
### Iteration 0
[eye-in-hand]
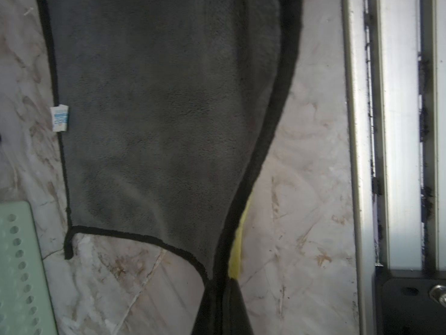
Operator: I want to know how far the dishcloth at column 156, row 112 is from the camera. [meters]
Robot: 0.194
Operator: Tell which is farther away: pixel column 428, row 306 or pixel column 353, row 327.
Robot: pixel column 353, row 327
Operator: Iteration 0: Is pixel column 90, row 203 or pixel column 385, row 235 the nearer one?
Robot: pixel column 385, row 235

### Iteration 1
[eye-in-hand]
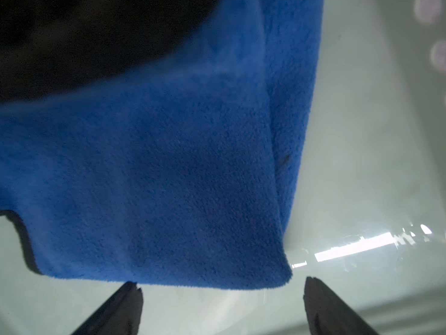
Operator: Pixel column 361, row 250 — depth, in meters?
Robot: 0.102
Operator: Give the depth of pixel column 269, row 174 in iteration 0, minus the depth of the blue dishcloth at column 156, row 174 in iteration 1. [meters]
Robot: 0.074
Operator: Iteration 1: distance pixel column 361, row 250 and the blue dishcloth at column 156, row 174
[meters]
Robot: 0.108

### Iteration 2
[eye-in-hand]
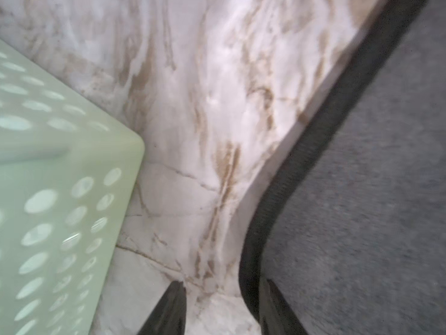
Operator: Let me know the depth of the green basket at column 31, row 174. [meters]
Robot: 0.060
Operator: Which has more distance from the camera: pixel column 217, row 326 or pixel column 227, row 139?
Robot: pixel column 217, row 326
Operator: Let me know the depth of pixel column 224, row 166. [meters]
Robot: 0.099
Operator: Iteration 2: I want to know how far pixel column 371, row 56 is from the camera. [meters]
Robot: 0.072
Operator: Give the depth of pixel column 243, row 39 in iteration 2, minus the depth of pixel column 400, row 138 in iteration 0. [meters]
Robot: -0.059
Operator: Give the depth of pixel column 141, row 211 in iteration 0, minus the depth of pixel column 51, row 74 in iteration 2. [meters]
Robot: 0.085
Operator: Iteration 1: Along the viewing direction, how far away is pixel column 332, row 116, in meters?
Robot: 0.089
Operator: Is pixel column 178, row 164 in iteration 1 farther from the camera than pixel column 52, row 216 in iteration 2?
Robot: Yes
